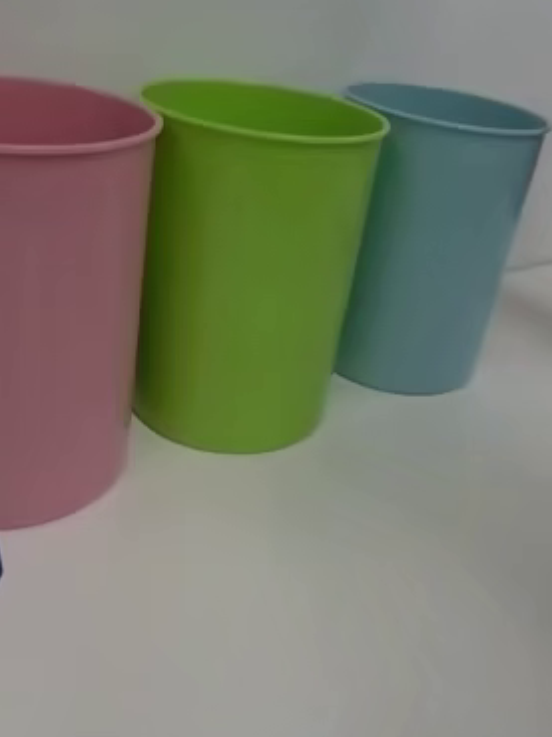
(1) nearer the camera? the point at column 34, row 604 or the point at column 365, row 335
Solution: That would be the point at column 34, row 604.
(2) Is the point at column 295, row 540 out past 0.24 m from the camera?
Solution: Yes.
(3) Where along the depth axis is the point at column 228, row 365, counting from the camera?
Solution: Depth: 0.506 m.
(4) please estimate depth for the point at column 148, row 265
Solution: Its depth is about 0.499 m.
